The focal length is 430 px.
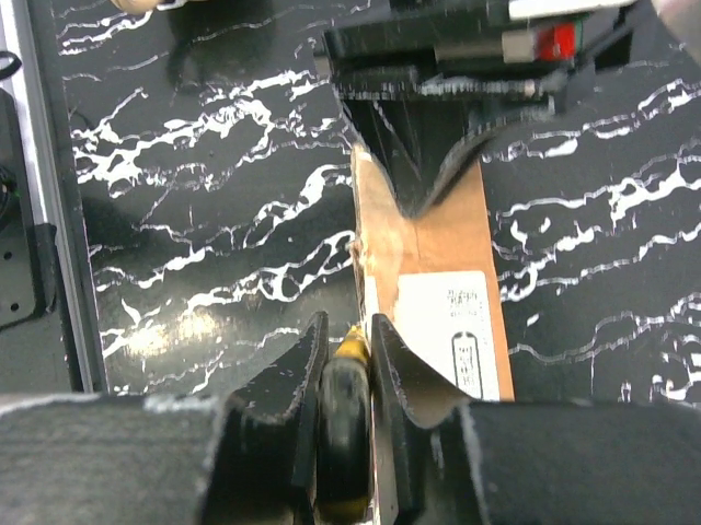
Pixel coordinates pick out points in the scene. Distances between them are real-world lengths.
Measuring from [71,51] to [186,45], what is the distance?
101mm

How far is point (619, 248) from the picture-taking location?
29.9cm

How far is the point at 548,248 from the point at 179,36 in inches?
13.61

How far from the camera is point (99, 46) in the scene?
36.4cm

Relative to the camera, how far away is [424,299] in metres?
0.224

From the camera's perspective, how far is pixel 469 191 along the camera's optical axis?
0.786 feet

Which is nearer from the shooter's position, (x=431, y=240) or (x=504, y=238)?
(x=431, y=240)

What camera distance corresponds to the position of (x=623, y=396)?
275 mm

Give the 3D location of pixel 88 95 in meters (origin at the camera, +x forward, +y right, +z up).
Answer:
(0.352, -0.221, 0.142)

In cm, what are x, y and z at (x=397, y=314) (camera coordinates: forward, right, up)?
(22.2, 2.2, -2.4)

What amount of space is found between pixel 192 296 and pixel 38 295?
11.1 cm

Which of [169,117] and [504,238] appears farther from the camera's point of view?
[169,117]

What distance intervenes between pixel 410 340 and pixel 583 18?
152mm

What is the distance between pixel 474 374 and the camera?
0.213 m

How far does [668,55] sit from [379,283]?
314 mm

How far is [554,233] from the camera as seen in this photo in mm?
304

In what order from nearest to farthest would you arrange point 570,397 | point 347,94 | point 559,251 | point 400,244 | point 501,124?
point 501,124 < point 347,94 < point 400,244 < point 570,397 < point 559,251

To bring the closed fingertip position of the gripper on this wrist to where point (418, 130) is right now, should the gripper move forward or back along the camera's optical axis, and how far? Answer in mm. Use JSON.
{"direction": "forward", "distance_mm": 28}

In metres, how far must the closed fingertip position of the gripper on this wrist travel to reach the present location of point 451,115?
0.086

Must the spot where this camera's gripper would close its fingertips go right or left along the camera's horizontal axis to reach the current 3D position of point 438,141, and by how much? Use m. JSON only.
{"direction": "right", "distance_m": 0.036}

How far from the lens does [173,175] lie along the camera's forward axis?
0.330m

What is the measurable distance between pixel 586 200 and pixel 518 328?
0.356 ft

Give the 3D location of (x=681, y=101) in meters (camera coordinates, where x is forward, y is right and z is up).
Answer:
(0.325, 0.251, 0.127)

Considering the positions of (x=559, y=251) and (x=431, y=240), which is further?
(x=559, y=251)

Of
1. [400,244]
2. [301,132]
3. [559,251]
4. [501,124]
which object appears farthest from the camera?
[301,132]

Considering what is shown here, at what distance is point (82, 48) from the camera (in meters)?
0.364

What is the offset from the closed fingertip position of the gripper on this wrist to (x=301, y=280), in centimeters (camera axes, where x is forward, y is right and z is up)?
(15.5, -3.6, 1.0)
